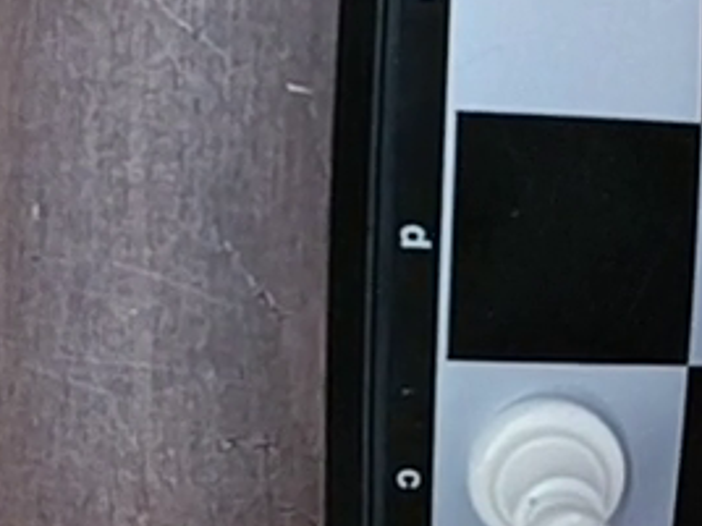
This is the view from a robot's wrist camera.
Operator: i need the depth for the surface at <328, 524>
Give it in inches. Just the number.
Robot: 4.6
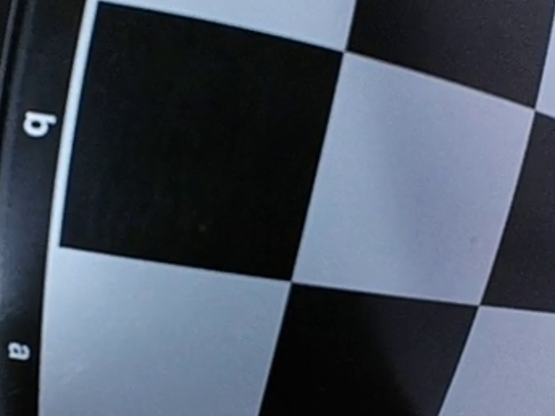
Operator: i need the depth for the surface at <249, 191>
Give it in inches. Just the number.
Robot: 2.8
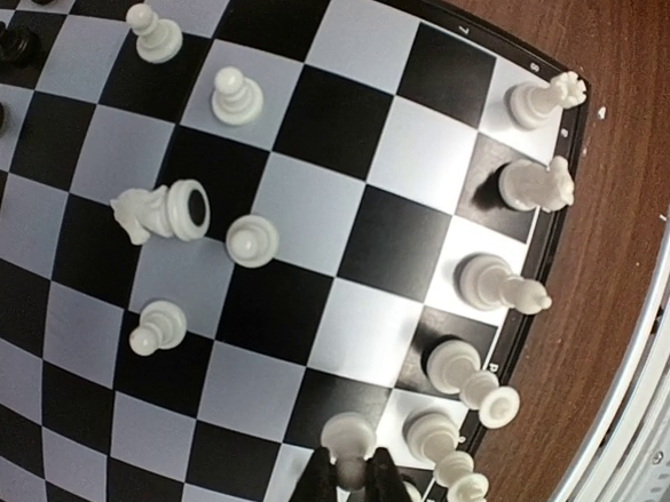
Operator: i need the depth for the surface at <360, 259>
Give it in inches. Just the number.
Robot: 4.8
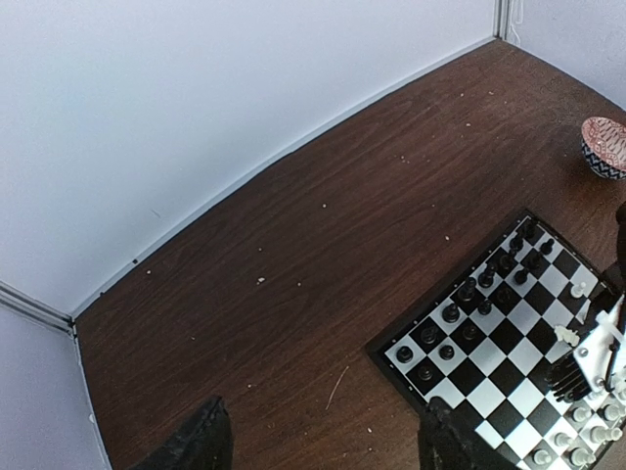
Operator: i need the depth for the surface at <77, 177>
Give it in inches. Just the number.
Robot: 15.0
